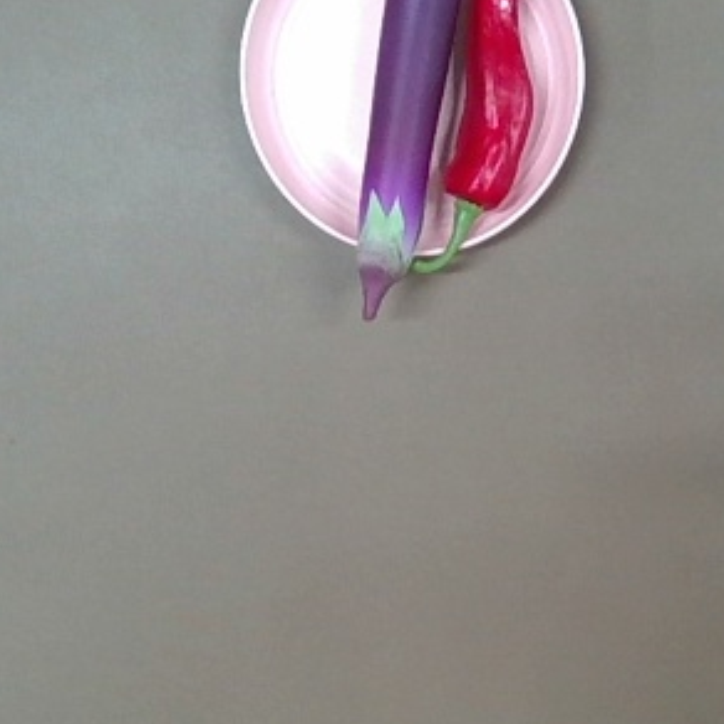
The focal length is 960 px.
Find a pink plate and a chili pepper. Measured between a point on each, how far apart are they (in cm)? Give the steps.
Pink plate: pixel (311, 33), depth ≈ 56.0 cm
Chili pepper: pixel (499, 107), depth ≈ 52.9 cm
Difference across the image ≈ 12.3 cm
Depth difference = 56.0 − 52.9 = 3.1 cm
Total distance = √(difference across the image² + depth difference²) = √(12.3² + 3.1²) = 12.7 cm
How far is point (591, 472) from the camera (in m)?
0.626
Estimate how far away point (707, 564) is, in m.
0.638
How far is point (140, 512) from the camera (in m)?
0.645
